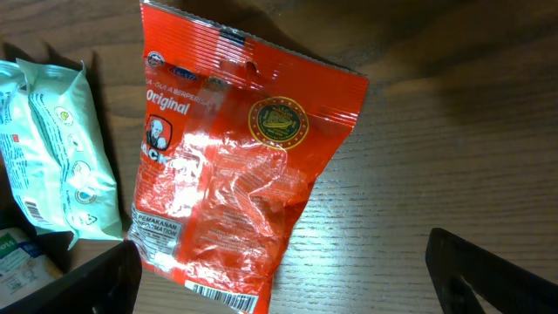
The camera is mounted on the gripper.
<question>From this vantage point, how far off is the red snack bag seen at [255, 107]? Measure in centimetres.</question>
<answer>approximately 13.6 cm</answer>
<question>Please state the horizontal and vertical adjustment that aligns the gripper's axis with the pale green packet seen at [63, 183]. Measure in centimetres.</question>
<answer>left by 14.5 cm, down by 2.5 cm</answer>
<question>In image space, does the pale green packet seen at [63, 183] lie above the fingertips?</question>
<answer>yes</answer>
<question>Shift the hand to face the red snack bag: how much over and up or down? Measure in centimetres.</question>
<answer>left by 1.1 cm, up by 3.6 cm</answer>
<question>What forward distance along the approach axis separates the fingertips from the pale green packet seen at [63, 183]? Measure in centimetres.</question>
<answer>approximately 9.2 cm</answer>
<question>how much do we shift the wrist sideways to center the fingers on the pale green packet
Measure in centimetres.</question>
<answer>left by 14.5 cm</answer>
